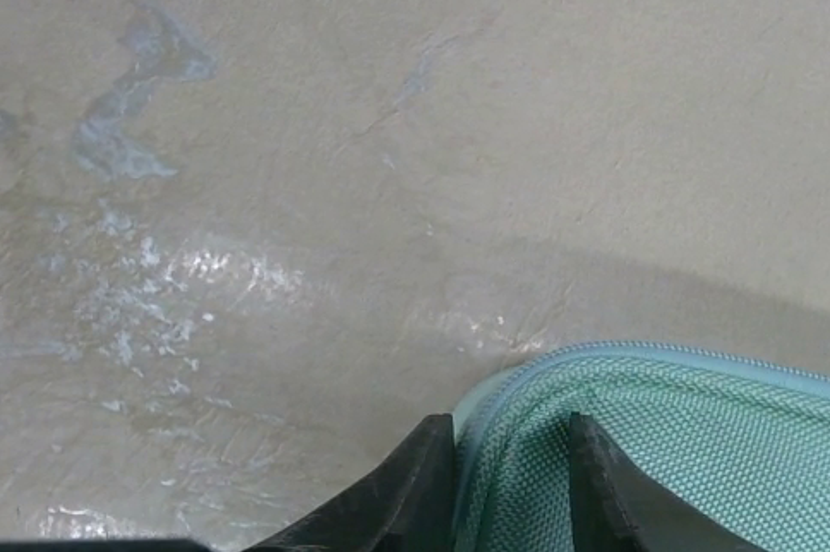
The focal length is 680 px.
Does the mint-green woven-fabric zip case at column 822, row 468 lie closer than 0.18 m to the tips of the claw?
yes
